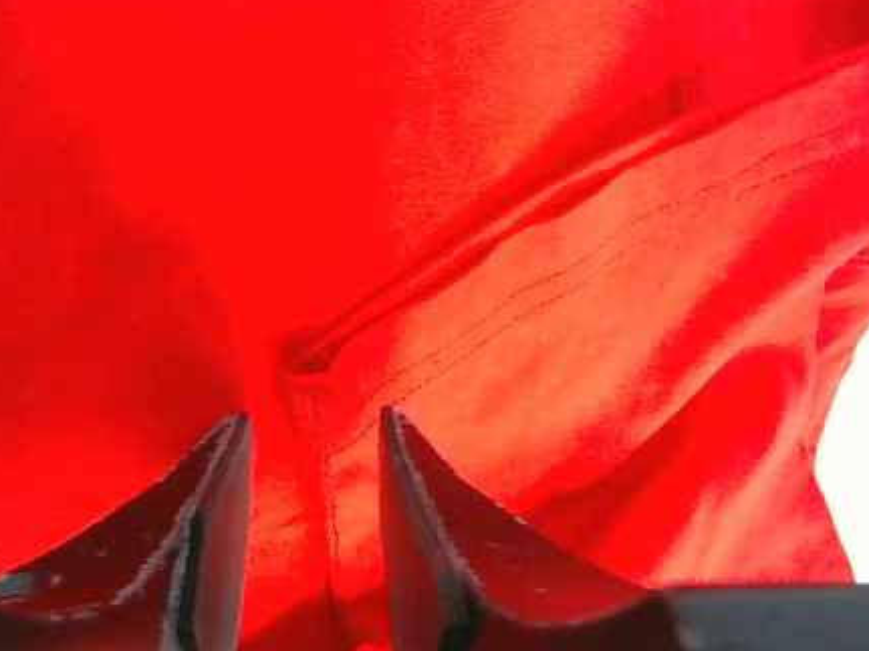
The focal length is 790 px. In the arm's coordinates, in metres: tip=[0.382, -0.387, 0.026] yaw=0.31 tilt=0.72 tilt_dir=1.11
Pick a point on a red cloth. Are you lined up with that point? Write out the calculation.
Red cloth: at (73, 154)
Where the gripper would land if it went straight down: (288, 414)
Error right in the image ≈ -0.036 m
Error up in the image ≈ 0.055 m
Image right, in the arm's axes = (cos(yaw), sin(yaw)) = (cos(0.31), sin(0.31)) = (0.952, 0.305)
Image up, in the arm's axes = (-sin(yaw), cos(yaw)) = (-0.305, 0.952)
Move = error right · image right + error up · image up = -0.036 · (0.952, 0.305) + 0.055 · (-0.305, 0.952) = (-0.051, 0.041) m
New position = tip + move = (0.382, -0.387) + (-0.051, 0.041) = (0.331, -0.346) m
Length of the move = √((-0.051)² + 0.041²) = 0.065 m
Lined up (within 0.02 m)? 0.065 ≥ 0.02, so no
